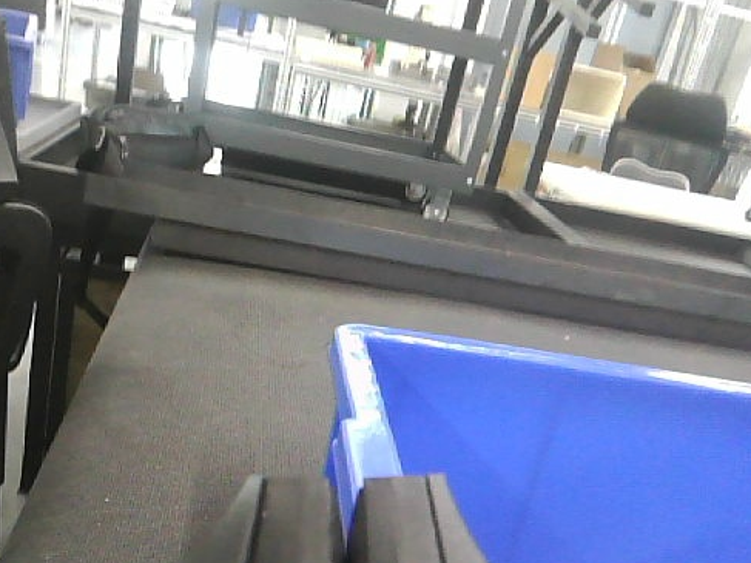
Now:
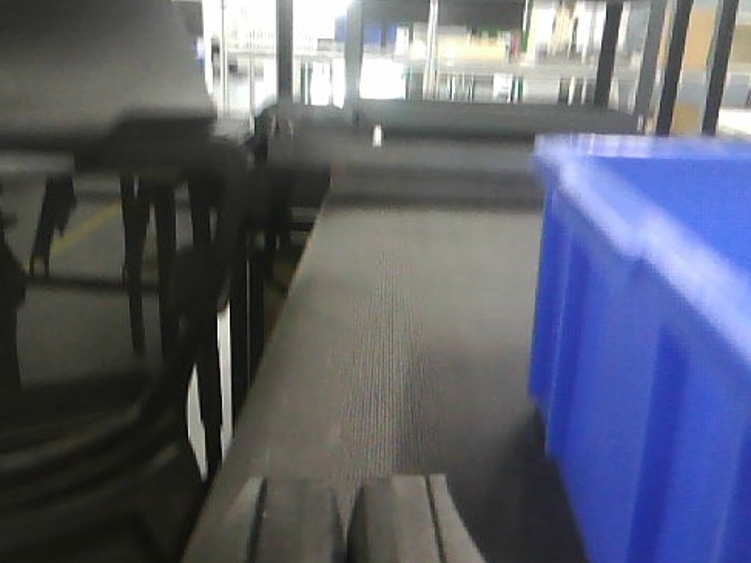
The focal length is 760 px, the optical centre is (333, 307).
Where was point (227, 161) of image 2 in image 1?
[25, 234]
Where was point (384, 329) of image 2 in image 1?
[177, 452]
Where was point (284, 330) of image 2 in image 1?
[65, 448]
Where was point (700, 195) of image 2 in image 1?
[486, 398]
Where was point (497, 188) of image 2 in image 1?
[322, 260]
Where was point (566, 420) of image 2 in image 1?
out of view
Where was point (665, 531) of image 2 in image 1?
out of view
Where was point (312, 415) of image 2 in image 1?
out of view
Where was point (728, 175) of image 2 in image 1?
[512, 383]
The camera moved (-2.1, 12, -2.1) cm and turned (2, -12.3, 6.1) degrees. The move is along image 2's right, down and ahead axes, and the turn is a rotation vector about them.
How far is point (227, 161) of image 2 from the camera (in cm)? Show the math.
Same point in image 1: (25, 234)
Lens distortion: small
With the camera's turn undone = (25, 234) rotated by (-2, 12.3, -6.1) degrees = (198, 287)
Shift in y = 287 - 161 = 126 px
Pixels from centre = 287 - 307 = -20 px
Depth = (focal length * move down - pixels from centre * move ahead) / shift = (760 * 12 - (-20) * (-2.1)) / 126 = (9120 - 42) / 126 = 9078 / 126 = 72.0 cm
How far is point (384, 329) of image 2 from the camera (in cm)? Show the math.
Same point in image 1: (177, 452)
Lens distortion: small
With the camera's turn undone = (177, 452) rotated by (-2, 12.3, -6.1) degrees = (359, 484)
Shift in y = 484 - 329 = 155 px
Pixels from centre = 484 - 307 = 177 px
Depth = (focal length * move down - pixels from centre * move ahead) / shift = (760 * 12 - 177 * (-2.1)) / 155 = (9120 - (-371.7)) / 155 = 9491.7 / 155 = 61.2 cm
